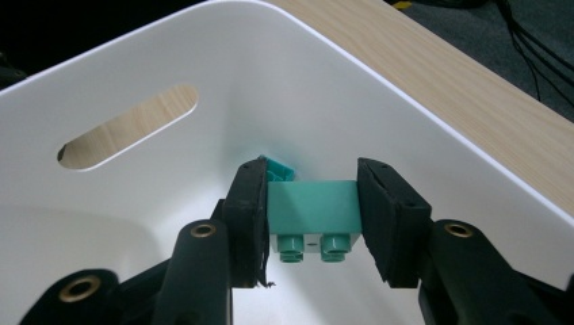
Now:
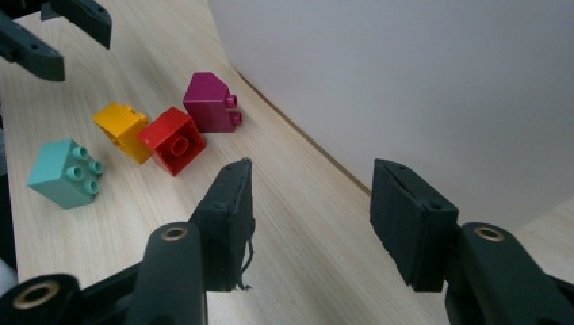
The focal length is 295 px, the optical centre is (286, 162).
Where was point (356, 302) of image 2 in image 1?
out of view
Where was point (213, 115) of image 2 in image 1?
out of view
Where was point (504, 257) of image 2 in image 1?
on the gripper
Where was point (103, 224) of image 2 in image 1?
out of view
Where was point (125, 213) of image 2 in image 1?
out of view
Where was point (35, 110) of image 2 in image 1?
out of view
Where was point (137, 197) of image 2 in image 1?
out of view
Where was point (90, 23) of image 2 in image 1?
out of view
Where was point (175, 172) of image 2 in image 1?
out of view
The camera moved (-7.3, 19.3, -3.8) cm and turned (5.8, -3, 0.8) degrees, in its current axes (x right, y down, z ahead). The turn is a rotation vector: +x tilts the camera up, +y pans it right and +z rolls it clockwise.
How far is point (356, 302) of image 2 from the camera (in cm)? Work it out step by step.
Same point in image 1: out of view, so can't triangulate
Depth by eye: about 14.6 cm
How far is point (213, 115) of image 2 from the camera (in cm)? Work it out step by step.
Same point in image 1: out of view, so can't triangulate
Depth by eye: about 20.5 cm
